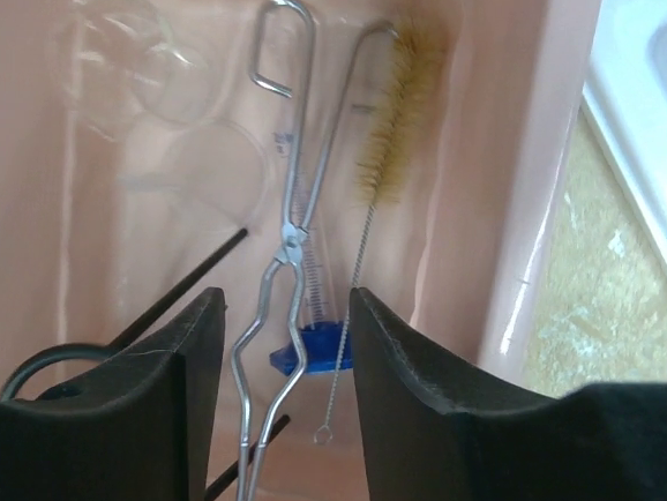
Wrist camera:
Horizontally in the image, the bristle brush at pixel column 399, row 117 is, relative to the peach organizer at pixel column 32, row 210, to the right.
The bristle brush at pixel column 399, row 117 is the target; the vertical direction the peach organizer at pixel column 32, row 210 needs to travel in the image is up.
